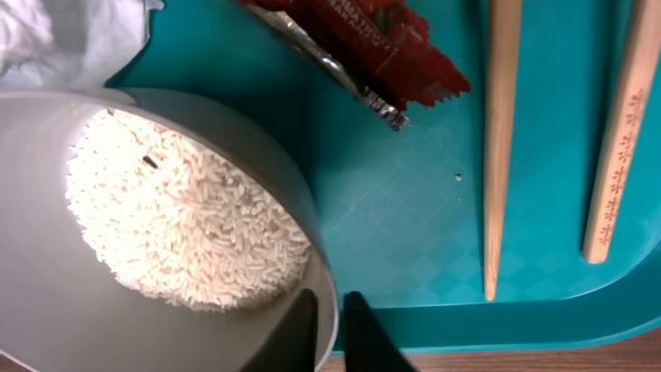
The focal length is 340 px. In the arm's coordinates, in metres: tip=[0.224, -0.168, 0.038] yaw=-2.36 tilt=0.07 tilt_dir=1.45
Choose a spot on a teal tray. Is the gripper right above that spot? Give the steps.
Teal tray: pixel (400, 210)
Where the gripper would land: (336, 217)
Error right in the image ≈ 0.025 m
Error up in the image ≈ 0.005 m
Image right, in the arm's axes = (cos(yaw), sin(yaw)) = (cos(-2.36), sin(-2.36)) = (-0.710, -0.704)
Image up, in the arm's axes = (-sin(yaw), cos(yaw)) = (0.704, -0.710)
Move = error right × image right + error up × image up = 0.025 × (-0.710, -0.704) + 0.005 × (0.704, -0.710) = (-0.014, -0.021) m
New position = tip + move = (0.224, -0.168) + (-0.014, -0.021) = (0.210, -0.189) m
Distance to move = √((-0.014)² + (-0.021)²) = 0.025 m
Lined up (within 0.02 m)? 0.025 ≥ 0.02, so no
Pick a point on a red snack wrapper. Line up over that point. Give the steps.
Red snack wrapper: pixel (373, 34)
Where the gripper would land: (336, 217)
Error right in the image ≈ 0.009 m
Error up in the image ≈ 0.069 m
Image right, in the arm's axes = (cos(yaw), sin(yaw)) = (cos(-2.36), sin(-2.36)) = (-0.710, -0.704)
Image up, in the arm's axes = (-sin(yaw), cos(yaw)) = (0.704, -0.710)
Move = error right × image right + error up × image up = 0.009 × (-0.710, -0.704) + 0.069 × (0.704, -0.710) = (0.042, -0.055) m
New position = tip + move = (0.224, -0.168) + (0.042, -0.055) = (0.266, -0.223) m
Distance to move = √(0.042² + (-0.055)²) = 0.069 m
Lined up already (within 0.02 m)? 0.069 ≥ 0.02, so no
